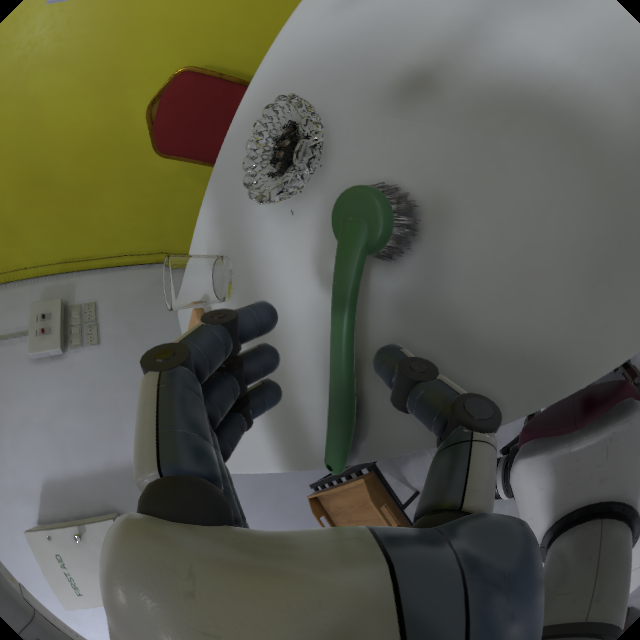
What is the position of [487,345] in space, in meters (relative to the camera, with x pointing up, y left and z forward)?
(-0.014, -0.091, 0.122)

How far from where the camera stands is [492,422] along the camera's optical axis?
0.074 metres

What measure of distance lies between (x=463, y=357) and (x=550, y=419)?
0.374 meters

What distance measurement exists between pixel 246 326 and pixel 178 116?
0.933 meters

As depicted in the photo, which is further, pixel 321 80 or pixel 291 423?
pixel 291 423

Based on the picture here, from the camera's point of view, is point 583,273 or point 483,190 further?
point 483,190

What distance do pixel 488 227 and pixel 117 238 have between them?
148.5 centimetres

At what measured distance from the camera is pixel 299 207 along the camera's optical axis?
0.227 meters

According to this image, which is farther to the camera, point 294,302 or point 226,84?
point 226,84

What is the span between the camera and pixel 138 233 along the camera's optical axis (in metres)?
1.073

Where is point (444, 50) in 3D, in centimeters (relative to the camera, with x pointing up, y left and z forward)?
(17.9, -8.3, 9.3)

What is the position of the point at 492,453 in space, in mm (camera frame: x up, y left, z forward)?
(-42, -55, 63)

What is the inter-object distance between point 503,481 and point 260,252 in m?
0.559

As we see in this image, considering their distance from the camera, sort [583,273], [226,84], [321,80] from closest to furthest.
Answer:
[583,273] → [321,80] → [226,84]

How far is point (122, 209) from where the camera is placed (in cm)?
89.8

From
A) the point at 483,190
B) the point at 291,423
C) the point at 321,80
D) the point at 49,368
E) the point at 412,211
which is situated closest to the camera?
the point at 483,190

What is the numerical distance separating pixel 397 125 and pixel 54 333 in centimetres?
145.3

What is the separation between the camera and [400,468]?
1129 mm

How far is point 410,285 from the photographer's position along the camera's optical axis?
156 millimetres

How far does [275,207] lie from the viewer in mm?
257

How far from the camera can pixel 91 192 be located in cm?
72.2

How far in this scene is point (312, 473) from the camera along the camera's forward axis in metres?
1.239

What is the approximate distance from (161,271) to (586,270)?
1654mm
